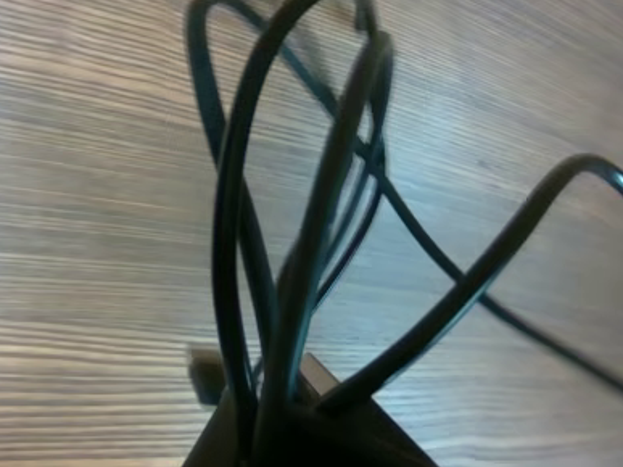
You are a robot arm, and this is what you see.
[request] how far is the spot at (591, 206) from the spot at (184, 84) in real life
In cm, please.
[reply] 34.5 cm
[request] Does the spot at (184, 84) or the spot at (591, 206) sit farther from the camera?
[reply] the spot at (591, 206)
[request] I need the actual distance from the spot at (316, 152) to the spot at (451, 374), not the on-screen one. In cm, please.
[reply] 24.0 cm
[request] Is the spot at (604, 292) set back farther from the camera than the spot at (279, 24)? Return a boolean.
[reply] true
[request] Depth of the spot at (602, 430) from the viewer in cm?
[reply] 60.1 cm
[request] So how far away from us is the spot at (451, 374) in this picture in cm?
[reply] 44.0 cm
